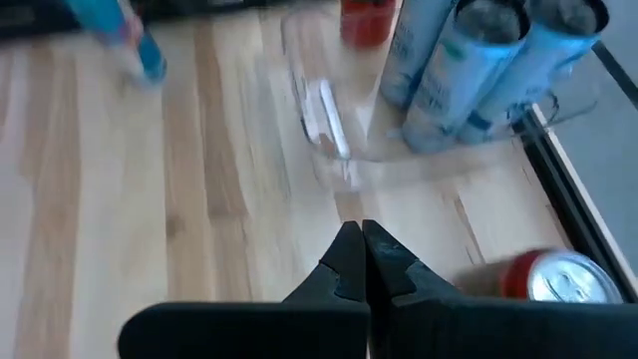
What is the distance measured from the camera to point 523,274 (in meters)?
0.20

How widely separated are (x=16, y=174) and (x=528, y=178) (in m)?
0.56

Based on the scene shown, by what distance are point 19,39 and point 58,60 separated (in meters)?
0.06

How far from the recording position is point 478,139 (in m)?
0.33

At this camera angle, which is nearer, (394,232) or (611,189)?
(394,232)

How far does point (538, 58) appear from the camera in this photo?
0.751 ft

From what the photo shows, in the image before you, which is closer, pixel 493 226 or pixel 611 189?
pixel 493 226

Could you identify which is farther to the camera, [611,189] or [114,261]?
[611,189]

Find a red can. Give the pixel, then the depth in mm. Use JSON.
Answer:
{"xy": [548, 277], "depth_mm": 197}

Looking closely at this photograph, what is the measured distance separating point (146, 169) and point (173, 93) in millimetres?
103

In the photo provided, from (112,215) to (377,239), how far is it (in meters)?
0.34

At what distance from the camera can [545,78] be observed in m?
0.25

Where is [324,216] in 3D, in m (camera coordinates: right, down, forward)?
(0.001, 0.038, 0.335)

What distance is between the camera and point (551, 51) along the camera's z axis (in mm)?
224

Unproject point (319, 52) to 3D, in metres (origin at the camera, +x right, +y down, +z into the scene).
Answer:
(-0.006, -0.166, 0.421)

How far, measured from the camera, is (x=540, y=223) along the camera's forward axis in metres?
0.34

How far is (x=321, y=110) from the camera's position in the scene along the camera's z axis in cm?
38.6

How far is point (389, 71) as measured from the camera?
35.4 cm
